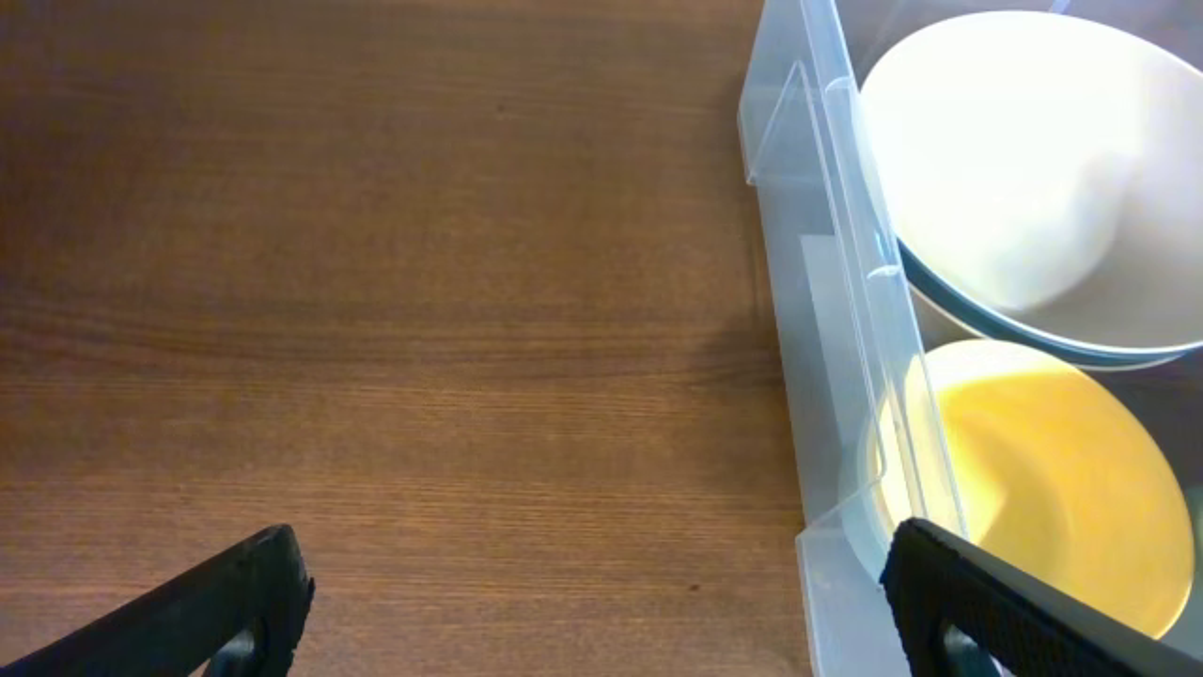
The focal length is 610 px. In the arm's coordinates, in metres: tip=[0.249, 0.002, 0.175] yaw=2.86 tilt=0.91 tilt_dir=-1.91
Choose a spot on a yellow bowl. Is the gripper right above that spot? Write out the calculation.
Yellow bowl: at (1053, 469)
Spot straight below the gripper: (566, 606)
Error right in the image ≈ 0.207 m
Error up in the image ≈ 0.055 m
Image right, in the arm's axes = (cos(yaw), sin(yaw)) = (cos(2.86), sin(2.86)) = (-0.961, 0.278)
Image up, in the arm's axes = (-sin(yaw), cos(yaw)) = (-0.278, -0.961)
Move = error right × image right + error up × image up = 0.207 × (-0.961, 0.278) + 0.055 × (-0.278, -0.961) = (-0.214, 0.005) m
New position = tip + move = (0.249, 0.002) + (-0.214, 0.005) = (0.035, 0.007) m
Length of the move = √((-0.214)² + 0.005²) = 0.214 m
Lined up (within 0.02 m)? 0.214 ≥ 0.02, so no
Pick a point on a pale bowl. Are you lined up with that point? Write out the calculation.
Pale bowl: at (1034, 170)
Spot straight below the gripper: (566, 606)
Error right in the image ≈ 0.261 m
Error up in the image ≈ 0.233 m
Image right, in the arm's axes = (cos(yaw), sin(yaw)) = (cos(2.86), sin(2.86)) = (-0.961, 0.278)
Image up, in the arm's axes = (-sin(yaw), cos(yaw)) = (-0.278, -0.961)
Move = error right × image right + error up × image up = 0.261 × (-0.961, 0.278) + 0.233 × (-0.278, -0.961) = (-0.316, -0.151) m
New position = tip + move = (0.249, 0.002) + (-0.316, -0.151) = (-0.067, -0.149) m
Length of the move = √((-0.316)² + (-0.151)²) = 0.350 m
Lined up (within 0.02 m)? 0.350 ≥ 0.02, so no
